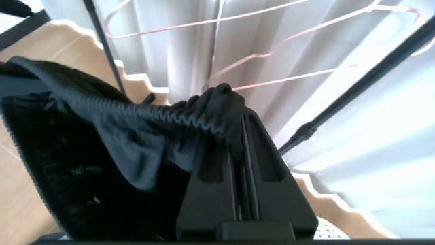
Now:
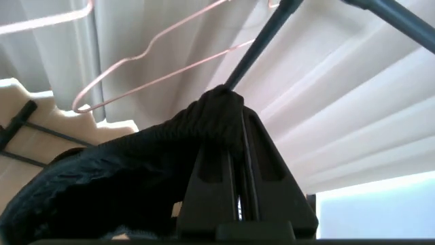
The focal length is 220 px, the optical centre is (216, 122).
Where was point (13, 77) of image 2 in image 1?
[144, 73]
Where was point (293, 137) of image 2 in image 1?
[404, 174]
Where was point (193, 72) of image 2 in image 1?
[296, 84]
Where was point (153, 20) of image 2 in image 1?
[266, 32]
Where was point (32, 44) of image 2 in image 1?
[164, 48]
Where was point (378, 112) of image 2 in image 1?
out of view
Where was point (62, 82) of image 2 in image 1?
[177, 80]
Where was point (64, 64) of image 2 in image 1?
[182, 66]
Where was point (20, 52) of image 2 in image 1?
[154, 54]
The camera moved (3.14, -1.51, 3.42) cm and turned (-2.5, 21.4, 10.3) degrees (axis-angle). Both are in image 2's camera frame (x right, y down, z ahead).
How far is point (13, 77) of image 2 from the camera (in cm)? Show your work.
In image 1: (144, 73)
Lens distortion: too large to triangulate
Depth by eye: about 109.9 cm
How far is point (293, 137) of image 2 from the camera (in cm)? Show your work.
In image 1: (404, 174)
Lens distortion: small
Corrected for the turn = (404, 174) rotated by (2.5, -21.4, -10.3) degrees = (296, 134)
Parallax in x = 296 - 293 = 3 px, too small to triangulate
Depth by eye: about 99.0 cm
